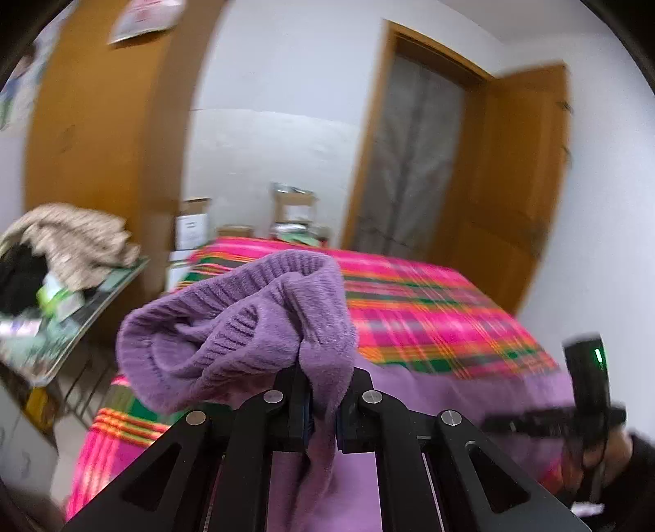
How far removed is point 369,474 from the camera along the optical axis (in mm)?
170

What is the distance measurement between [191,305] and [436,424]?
0.402 feet

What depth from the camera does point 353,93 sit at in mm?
1124

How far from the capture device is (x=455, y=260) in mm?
1602

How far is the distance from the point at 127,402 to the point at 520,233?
151.6cm

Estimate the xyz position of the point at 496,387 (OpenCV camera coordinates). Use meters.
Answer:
(0.248, 0.155, 0.282)

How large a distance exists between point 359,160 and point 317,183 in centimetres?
27.9

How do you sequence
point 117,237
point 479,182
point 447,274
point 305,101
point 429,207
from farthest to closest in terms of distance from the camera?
point 429,207 > point 479,182 > point 305,101 > point 447,274 > point 117,237

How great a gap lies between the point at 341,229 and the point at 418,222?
0.77 metres

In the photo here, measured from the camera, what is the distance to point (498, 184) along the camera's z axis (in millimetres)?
1173

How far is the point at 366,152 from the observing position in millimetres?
1298

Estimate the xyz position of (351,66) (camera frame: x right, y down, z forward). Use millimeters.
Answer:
(147, -1224, 1047)

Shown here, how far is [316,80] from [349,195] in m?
0.72

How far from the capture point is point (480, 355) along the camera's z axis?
0.37m

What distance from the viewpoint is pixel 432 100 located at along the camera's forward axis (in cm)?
142.2

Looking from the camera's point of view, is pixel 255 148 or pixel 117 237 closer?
pixel 117 237

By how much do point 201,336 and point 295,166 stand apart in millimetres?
1335

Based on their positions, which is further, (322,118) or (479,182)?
(479,182)

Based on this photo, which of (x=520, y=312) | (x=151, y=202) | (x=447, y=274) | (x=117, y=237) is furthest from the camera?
(x=520, y=312)

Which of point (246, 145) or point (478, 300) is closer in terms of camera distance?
point (478, 300)

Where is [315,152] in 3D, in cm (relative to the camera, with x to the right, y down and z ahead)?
(-5.6, -70.6, 125.9)

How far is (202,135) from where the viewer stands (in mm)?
1085

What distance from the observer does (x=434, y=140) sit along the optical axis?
1.58 meters
